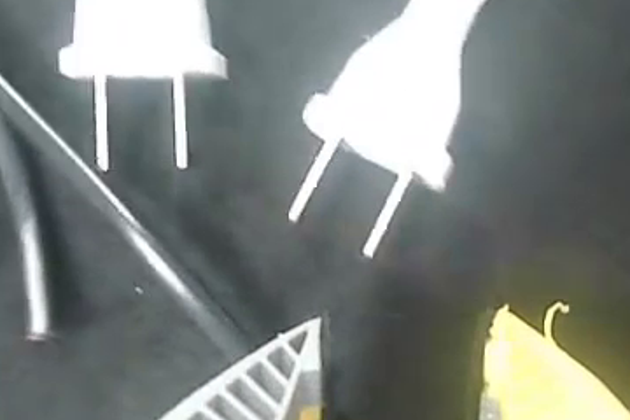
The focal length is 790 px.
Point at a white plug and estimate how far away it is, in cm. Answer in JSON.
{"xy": [391, 107], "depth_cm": 12.1}
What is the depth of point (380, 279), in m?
0.14
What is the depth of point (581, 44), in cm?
13.0
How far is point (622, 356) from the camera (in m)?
0.13
